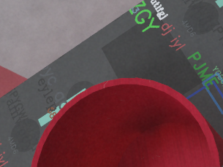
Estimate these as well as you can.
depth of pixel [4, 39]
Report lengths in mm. 771 mm
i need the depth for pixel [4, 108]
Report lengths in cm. 29.2 cm
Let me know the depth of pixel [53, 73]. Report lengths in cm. 28.2 cm
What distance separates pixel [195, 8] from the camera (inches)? 9.7 in
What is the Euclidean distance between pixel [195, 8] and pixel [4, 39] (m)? 0.591 m
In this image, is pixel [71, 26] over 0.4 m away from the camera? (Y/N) Y
